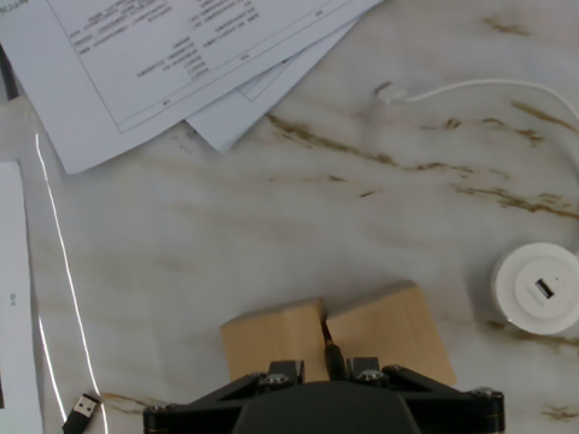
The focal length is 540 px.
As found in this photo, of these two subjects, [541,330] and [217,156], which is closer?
[541,330]

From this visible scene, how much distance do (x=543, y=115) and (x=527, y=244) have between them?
3.55 inches

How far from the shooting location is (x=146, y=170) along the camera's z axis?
1.303ft

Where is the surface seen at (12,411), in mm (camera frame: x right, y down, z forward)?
(-193, 136, 394)

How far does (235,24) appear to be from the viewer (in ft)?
1.295

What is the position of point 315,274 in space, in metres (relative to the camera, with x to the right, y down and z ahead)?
(0.018, 0.040, 0.379)

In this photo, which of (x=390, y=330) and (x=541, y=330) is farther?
(x=541, y=330)

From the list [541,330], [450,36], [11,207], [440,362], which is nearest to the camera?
[440,362]

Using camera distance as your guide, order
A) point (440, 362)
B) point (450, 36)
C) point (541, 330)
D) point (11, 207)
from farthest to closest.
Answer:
point (11, 207) → point (450, 36) → point (541, 330) → point (440, 362)

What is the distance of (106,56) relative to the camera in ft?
1.325

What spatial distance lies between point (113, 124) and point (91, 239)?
0.083 m

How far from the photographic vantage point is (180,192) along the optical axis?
39.4 cm

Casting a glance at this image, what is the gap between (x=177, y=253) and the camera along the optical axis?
15.39 inches

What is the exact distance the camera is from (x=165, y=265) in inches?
15.39

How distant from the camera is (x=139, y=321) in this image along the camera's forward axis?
39.0 cm

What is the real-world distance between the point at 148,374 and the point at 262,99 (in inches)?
8.19

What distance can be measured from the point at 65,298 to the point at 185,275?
0.086 metres

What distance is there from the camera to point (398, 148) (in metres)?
0.378

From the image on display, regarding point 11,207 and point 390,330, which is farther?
point 11,207

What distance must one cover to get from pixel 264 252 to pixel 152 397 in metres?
0.126

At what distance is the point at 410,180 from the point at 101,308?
0.234 m

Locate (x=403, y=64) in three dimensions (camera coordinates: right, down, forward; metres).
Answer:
(0.080, -0.108, 0.382)

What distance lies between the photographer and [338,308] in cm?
37.3
